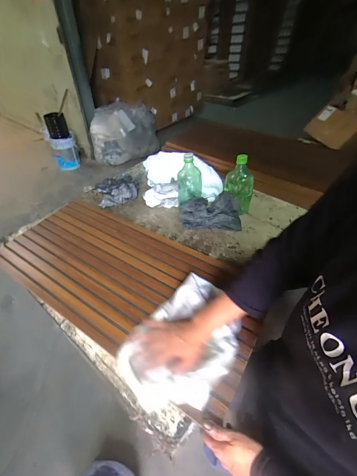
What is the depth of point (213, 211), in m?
0.744
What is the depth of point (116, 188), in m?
0.897
